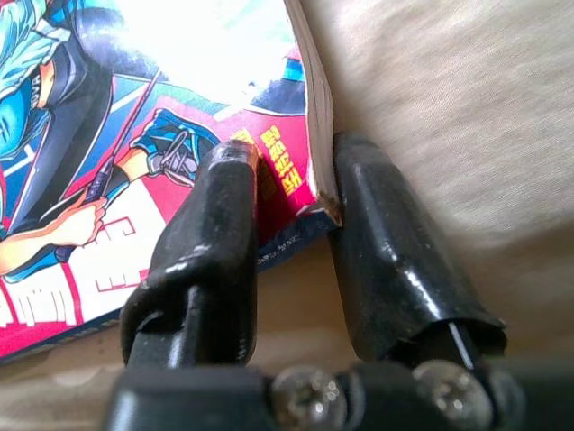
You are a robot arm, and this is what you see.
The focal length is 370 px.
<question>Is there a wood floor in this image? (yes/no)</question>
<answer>No.</answer>
<question>Where in the image do you see the comic book, and how far from the camera (in cm)?</question>
<answer>(135, 134), 12 centimeters</answer>
<question>In this image, is the point at (56, 316) over 6 centimeters away from the camera? (yes/no)</question>
<answer>Yes.</answer>
<question>What is the distance between the camera and the point at (135, 98)? Roughly is fine.</question>
<answer>About 12 centimeters.</answer>
